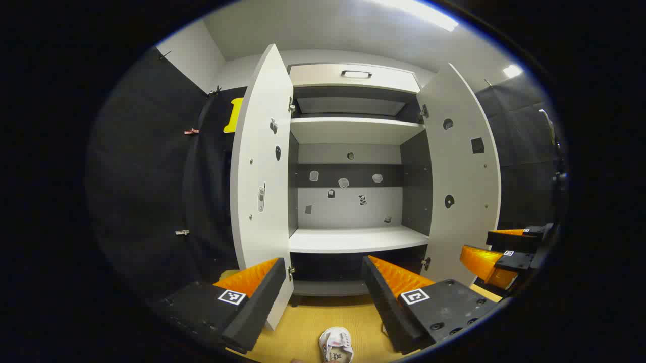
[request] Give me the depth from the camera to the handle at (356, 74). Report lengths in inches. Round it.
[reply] 19 inches.
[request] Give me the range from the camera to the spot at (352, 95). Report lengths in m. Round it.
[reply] 0.56 metres.
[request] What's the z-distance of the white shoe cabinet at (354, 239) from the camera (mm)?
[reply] 510 millimetres.
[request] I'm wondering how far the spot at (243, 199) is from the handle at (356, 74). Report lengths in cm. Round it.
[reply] 62 centimetres.
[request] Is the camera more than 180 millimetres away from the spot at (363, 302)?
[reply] Yes.
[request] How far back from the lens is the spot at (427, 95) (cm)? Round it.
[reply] 39 centimetres.
